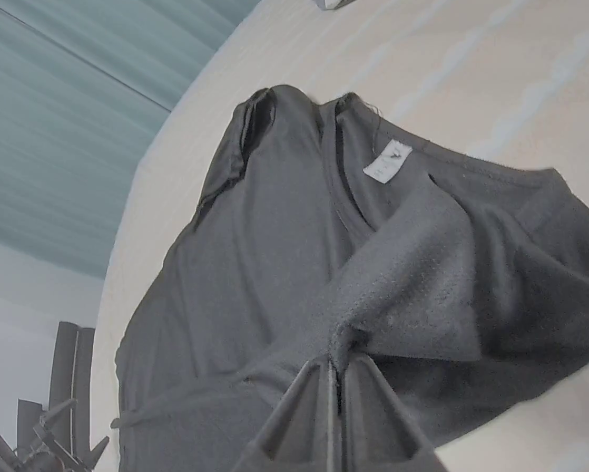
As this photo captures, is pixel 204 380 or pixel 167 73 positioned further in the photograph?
pixel 167 73

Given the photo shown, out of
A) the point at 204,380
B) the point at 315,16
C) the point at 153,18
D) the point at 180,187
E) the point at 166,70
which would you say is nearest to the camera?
the point at 204,380

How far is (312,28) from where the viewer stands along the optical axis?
1.193ft

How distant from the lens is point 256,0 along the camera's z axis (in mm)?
1099

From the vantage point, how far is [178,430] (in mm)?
251

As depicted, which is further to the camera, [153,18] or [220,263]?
[153,18]

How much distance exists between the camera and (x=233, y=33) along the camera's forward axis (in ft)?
3.230

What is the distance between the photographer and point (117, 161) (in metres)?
1.552

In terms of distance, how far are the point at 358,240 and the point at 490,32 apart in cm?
18.8

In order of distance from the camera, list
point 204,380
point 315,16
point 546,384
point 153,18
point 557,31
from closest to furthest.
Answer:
point 546,384
point 557,31
point 204,380
point 315,16
point 153,18

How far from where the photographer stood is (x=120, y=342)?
48.8 centimetres

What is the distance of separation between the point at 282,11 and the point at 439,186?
685 millimetres

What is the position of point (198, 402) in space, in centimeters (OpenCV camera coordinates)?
(-9.4, 15.9, 23.8)

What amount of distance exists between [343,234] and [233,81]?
1.790 ft

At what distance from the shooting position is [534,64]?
0.363 ft

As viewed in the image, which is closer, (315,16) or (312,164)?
(312,164)

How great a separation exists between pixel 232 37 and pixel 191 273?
105.7 cm

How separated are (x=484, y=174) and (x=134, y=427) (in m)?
0.504

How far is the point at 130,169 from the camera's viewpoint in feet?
5.289

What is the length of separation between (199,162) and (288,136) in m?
0.284

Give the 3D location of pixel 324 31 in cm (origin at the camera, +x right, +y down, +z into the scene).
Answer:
(3.6, -28.8, 32.5)

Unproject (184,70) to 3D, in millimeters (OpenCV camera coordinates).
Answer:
(-613, -863, 1274)

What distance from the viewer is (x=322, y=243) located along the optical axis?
0.192m
